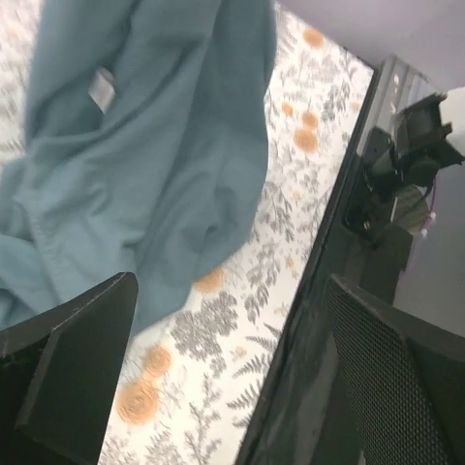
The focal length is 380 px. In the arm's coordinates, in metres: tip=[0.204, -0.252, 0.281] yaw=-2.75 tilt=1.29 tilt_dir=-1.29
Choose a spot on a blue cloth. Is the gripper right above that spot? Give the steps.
Blue cloth: pixel (145, 188)
Where the gripper would land: (136, 349)
Offset right in the picture ≈ -0.018 m, ignoring height (the point only appears right of the landing spot because of the viewpoint)
Offset up in the picture ≈ 0.122 m
Picture right, in the arm's axes = (cos(yaw), sin(yaw)) = (cos(-2.75), sin(-2.75)) = (-0.924, -0.382)
Picture up, in the arm's axes = (-sin(yaw), cos(yaw)) = (0.382, -0.924)
Move = offset right × picture right + offset up × picture up = -0.018 × (-0.924, -0.382) + 0.122 × (0.382, -0.924) = (0.063, -0.106) m
Target = tip + move = (0.204, -0.252) + (0.063, -0.106) = (0.267, -0.358) m
Distance to move = √(0.063² + (-0.106)²) = 0.123 m
Lined up (within 0.02 m)? 0.123 ≥ 0.02, so no
